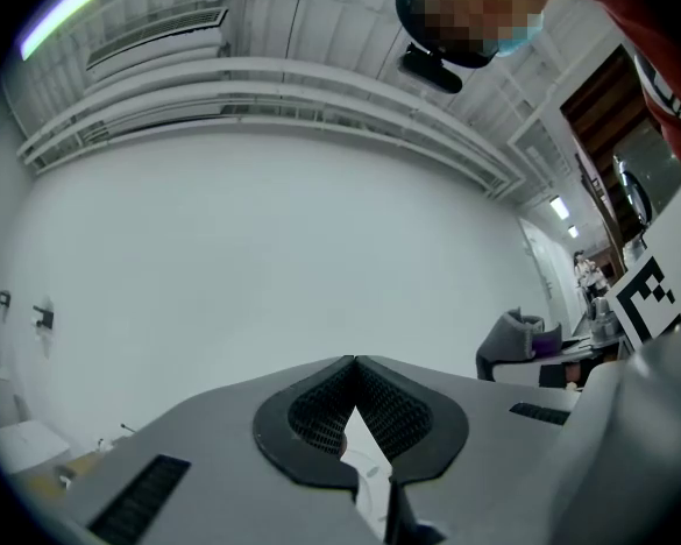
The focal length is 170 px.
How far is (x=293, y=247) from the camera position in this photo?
31.54 inches

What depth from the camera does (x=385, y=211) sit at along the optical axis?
1056mm

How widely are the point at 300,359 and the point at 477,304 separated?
1144 millimetres

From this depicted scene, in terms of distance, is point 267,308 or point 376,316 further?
point 376,316

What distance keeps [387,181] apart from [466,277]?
89.8cm

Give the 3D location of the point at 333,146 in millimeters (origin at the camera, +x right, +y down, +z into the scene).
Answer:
(-62, -985, 1192)

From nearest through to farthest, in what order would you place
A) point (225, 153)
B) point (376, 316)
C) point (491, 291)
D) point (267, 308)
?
point (267, 308) < point (376, 316) < point (225, 153) < point (491, 291)

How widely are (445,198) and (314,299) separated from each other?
142.8 centimetres

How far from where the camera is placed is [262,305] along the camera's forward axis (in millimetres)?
667

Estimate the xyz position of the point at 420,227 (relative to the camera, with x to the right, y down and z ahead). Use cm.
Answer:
(53.9, -30.3, 109.3)

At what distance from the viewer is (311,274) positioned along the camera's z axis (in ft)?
2.541

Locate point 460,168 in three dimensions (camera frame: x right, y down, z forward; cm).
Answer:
(121.0, -106.7, 140.6)

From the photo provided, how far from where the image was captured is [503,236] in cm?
146.1

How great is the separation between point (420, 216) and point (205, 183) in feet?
4.542

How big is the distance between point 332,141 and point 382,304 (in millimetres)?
1303

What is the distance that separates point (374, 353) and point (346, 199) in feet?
2.777

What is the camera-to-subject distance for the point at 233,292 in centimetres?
65.1

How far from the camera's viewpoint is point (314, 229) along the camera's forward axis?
34.13 inches

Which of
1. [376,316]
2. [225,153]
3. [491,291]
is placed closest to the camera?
[376,316]

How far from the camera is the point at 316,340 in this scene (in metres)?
0.669

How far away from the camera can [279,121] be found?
3.270 feet

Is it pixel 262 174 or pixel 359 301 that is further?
pixel 262 174
